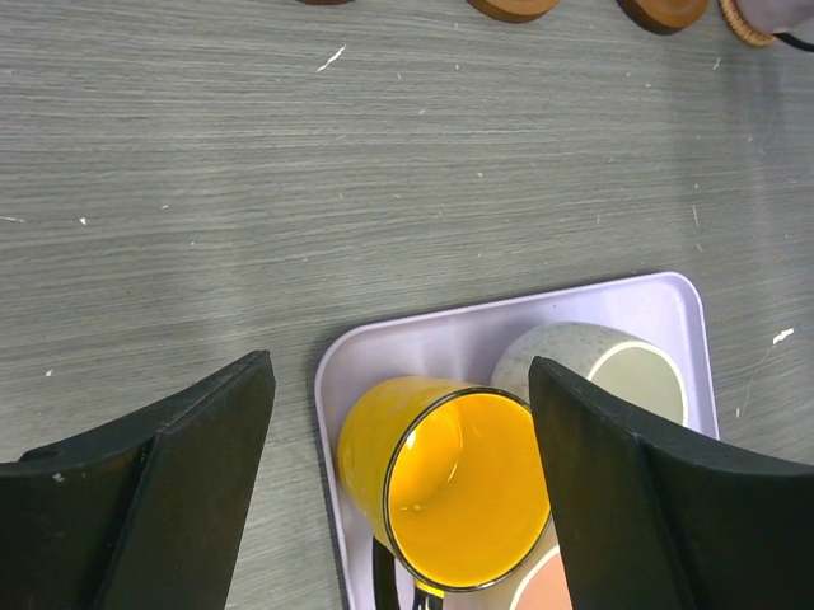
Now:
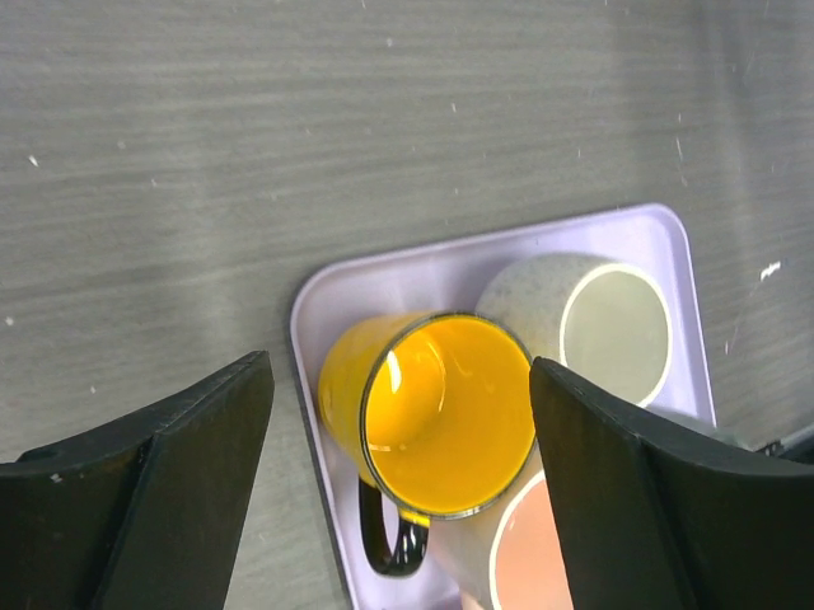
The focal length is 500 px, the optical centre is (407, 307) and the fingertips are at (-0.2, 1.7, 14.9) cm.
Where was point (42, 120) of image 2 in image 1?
[94, 182]
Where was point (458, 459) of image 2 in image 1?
[472, 528]
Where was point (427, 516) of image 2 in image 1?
[442, 589]
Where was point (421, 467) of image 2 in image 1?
[436, 534]
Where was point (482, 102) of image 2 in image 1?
[507, 169]
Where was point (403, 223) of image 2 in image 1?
[427, 285]
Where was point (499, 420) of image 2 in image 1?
[514, 492]
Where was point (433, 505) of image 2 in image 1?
[448, 578]
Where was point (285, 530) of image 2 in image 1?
[297, 586]
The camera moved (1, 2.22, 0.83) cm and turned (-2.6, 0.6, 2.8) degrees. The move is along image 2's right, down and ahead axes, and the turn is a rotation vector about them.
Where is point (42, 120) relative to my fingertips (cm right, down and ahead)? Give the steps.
In image 1: (94, 182)
Lens distortion: small
Without the rotation = (94, 182) rotated by (2.6, -0.6, -2.8) degrees = (76, 173)
Shift in y = 173 - 120 = 53 px
Pixels from centre = 173 - 307 = -134 px
Depth = (focal length × move down - pixels from centre × move ahead) / shift = (500 × 2.22 - (-134) × 0.83) / 53 = (1110 - (-111.22)) / 53 = 1221.22 / 53 = 23.0 cm
Right of the camera ≈ -17.0 cm
Down from the camera ≈ -8.7 cm
From the fingertips = (right, down, depth) - fingertips = (-17.0, -8.7, 23.0) - (-0.2, 1.7, 14.9) = (-16.8, -10.4, 8.1) cm
Is that point where the fingertips would close? no
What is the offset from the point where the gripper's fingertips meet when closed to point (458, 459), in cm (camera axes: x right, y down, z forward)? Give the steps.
In image 1: (472, 528)
Lens distortion: small
Without the rotation = (472, 528) rotated by (2.6, -0.6, -2.8) degrees = (475, 498)
Shift in y = 498 - 459 = 39 px
Pixels from centre = 498 - 307 = 191 px
Depth = (focal length × move down - pixels from centre × move ahead) / shift = (500 × 2.22 - 191 × 0.83) / 39 = (1110 - 158.53) / 39 = 951.47 / 39 = 24.4 cm
Right of the camera = (x - centre x) × depth / focal length = (458 - 407) × 24.4 / 500 = 2.5 cm
Down from the camera = (y - centre y) × depth / focal length = (459 - 307) × 24.4 / 500 = 7.4 cm
From the fingertips = (right, down, depth) - fingertips = (2.5, 7.4, 24.4) - (-0.2, 1.7, 14.9) = (2.7, 5.7, 9.5) cm
Is that point where the fingertips would close? no
